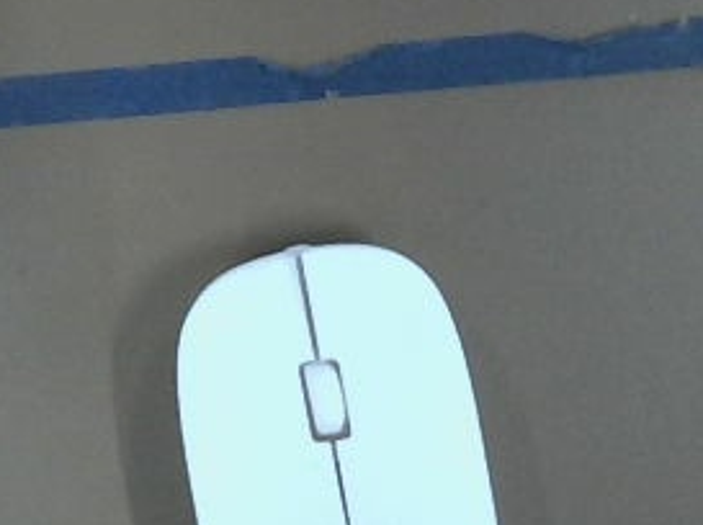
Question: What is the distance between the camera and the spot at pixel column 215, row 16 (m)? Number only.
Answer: 0.229

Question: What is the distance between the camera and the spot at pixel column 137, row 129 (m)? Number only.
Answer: 0.233

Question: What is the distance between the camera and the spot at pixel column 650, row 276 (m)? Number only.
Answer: 0.252

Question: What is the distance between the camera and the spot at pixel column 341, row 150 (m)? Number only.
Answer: 0.239

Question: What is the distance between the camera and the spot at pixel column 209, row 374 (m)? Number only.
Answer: 0.227

